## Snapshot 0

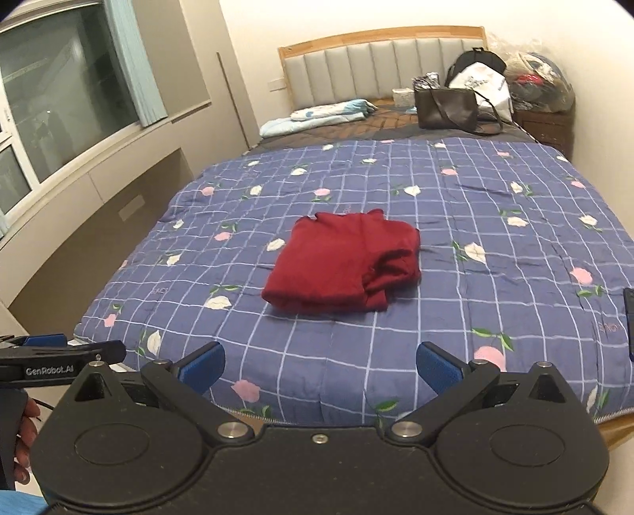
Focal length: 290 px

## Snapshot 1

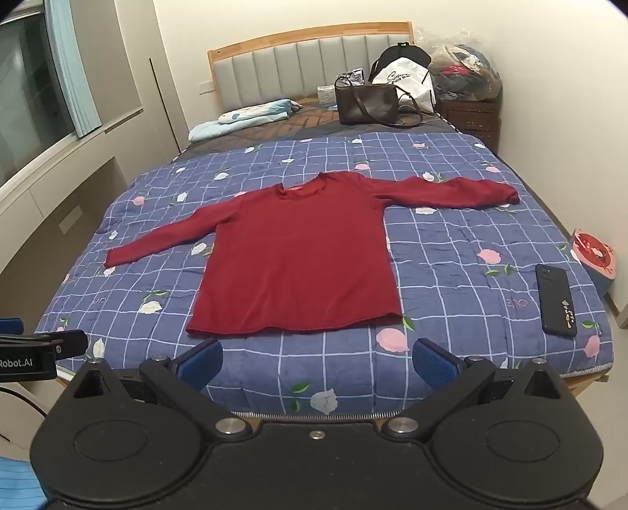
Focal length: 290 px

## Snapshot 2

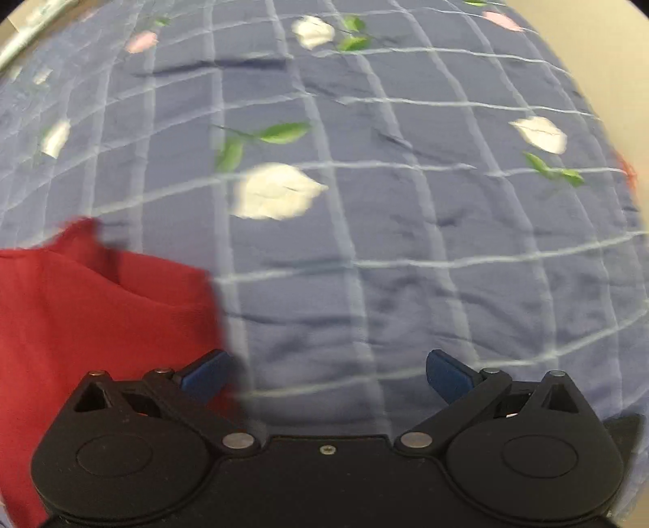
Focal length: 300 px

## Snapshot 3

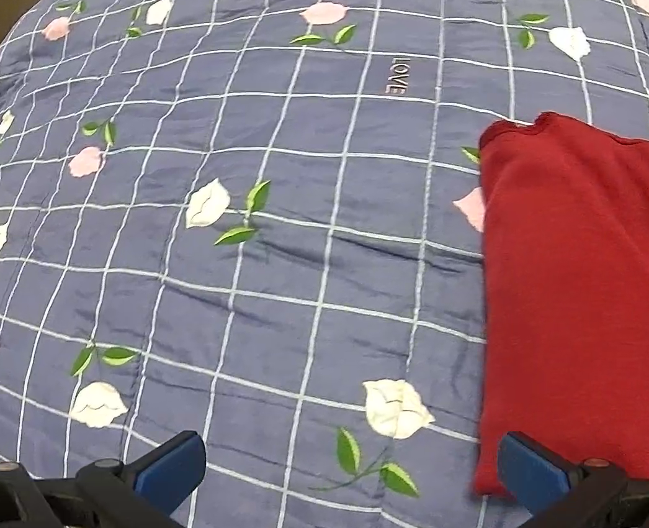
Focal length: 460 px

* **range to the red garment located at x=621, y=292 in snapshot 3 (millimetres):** 276
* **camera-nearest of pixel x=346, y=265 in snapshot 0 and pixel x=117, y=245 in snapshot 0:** pixel x=346, y=265 in snapshot 0
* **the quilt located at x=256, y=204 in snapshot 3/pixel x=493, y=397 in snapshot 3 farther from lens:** quilt located at x=256, y=204 in snapshot 3
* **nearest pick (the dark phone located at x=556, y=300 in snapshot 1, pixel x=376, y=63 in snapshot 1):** dark phone located at x=556, y=300 in snapshot 1
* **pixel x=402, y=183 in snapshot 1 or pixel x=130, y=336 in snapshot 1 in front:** pixel x=130, y=336 in snapshot 1
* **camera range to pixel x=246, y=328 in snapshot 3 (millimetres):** 344
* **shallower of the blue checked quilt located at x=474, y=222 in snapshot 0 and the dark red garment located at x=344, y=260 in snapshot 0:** dark red garment
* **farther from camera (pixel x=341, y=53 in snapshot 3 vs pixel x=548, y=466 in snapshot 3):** pixel x=341, y=53 in snapshot 3
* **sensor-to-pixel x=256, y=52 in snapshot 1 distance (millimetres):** 1635
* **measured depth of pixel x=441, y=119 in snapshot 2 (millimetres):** 185
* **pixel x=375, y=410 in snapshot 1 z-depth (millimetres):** 414
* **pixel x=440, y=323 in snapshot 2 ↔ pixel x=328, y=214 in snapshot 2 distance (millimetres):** 87
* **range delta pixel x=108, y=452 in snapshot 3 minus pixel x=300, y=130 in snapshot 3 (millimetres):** -76
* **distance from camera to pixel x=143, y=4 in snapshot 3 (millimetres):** 560
